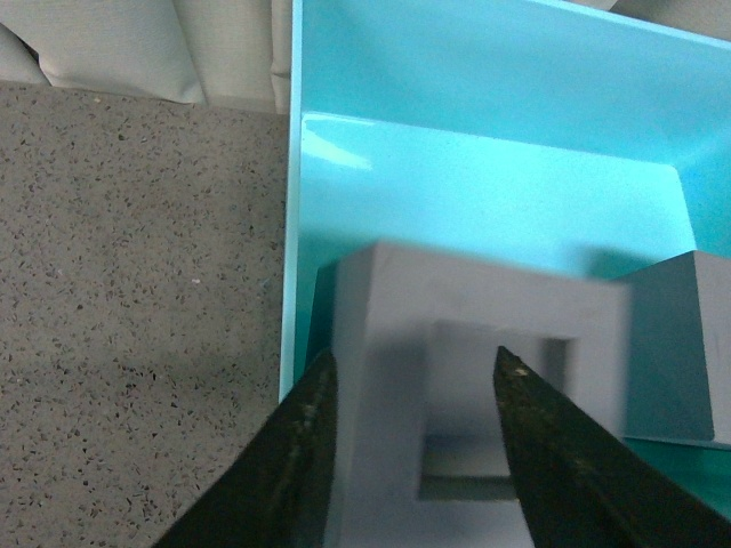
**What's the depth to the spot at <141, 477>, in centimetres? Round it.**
21 centimetres

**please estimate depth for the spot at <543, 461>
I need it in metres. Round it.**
0.08 metres

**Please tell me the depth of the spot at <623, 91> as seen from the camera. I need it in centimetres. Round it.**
27 centimetres

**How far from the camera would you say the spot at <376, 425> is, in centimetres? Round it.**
13 centimetres

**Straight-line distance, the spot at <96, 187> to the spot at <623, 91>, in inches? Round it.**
12 inches

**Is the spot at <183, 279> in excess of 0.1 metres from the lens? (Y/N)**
Y

